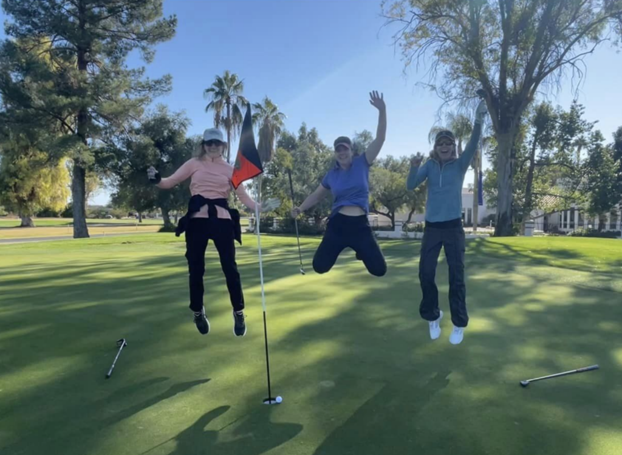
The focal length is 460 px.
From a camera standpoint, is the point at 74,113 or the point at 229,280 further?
the point at 74,113

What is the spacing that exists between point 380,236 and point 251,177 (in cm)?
3247

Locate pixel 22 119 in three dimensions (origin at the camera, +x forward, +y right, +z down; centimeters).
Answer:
(2653, -1660, -619)

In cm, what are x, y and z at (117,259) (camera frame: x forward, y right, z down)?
(1374, -577, 94)

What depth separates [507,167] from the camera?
74.0ft

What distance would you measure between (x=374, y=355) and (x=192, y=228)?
2260 mm

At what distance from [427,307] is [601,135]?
131 ft

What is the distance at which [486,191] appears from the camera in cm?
4219

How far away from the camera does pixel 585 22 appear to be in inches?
836

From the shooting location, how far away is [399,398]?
362 centimetres

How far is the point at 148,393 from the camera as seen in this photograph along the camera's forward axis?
3727 millimetres

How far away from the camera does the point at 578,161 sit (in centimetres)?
3878

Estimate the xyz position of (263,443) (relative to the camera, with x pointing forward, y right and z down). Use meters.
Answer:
(2.96, -0.30, 1.39)

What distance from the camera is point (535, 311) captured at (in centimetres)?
634

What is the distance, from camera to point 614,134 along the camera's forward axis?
44.3m

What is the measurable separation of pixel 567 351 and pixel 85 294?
22.6 ft

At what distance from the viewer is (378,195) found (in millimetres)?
47719

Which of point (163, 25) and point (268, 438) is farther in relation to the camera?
point (163, 25)

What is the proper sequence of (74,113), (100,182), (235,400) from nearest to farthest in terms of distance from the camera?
(235,400)
(74,113)
(100,182)

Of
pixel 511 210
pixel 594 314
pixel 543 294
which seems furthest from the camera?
pixel 511 210

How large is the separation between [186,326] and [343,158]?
2.75 m

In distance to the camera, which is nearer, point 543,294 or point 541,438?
point 541,438

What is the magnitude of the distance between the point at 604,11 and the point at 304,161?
30991 millimetres
